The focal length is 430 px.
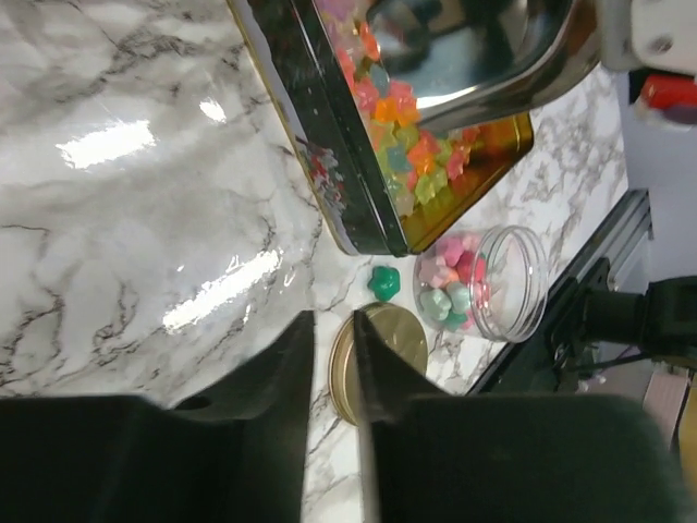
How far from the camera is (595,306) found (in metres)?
0.503

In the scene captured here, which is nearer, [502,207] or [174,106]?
[174,106]

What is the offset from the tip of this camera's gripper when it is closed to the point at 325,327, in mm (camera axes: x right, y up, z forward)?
(-10, -18, 112)

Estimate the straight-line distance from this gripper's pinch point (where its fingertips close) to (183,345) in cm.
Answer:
9.4

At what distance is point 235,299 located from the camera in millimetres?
220

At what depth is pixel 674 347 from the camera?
1.386 feet

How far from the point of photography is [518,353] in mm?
432

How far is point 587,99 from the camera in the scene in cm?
53.2

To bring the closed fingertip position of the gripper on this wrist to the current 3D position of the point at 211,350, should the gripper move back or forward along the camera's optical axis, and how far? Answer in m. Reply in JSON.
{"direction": "forward", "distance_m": 0.063}

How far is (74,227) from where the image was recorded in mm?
172

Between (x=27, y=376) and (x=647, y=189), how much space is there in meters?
0.821

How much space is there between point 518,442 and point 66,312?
18.9 centimetres

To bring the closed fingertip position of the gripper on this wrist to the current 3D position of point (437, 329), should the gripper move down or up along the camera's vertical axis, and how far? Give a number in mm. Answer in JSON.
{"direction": "down", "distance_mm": 30}

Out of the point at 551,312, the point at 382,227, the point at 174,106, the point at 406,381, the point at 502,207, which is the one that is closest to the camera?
the point at 406,381

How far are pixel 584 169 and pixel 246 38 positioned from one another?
18.42 inches

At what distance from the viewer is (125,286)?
0.607 feet

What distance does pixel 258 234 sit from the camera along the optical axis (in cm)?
22.8

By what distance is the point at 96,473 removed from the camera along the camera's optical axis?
1.19 inches

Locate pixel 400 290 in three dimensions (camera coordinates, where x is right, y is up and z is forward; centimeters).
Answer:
(3.5, -1.7, 30.5)

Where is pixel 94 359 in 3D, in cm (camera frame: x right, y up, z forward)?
(-10.8, -3.9, 17.8)

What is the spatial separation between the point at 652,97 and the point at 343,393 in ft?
0.699

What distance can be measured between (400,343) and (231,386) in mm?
217

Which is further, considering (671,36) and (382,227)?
(382,227)

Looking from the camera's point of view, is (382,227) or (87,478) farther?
(382,227)

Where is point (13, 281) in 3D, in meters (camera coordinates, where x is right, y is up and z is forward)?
(-0.127, -0.006, 0.159)

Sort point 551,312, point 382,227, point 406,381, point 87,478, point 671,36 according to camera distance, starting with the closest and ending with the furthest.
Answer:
1. point 87,478
2. point 406,381
3. point 671,36
4. point 382,227
5. point 551,312

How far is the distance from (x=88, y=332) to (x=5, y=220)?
0.052 meters
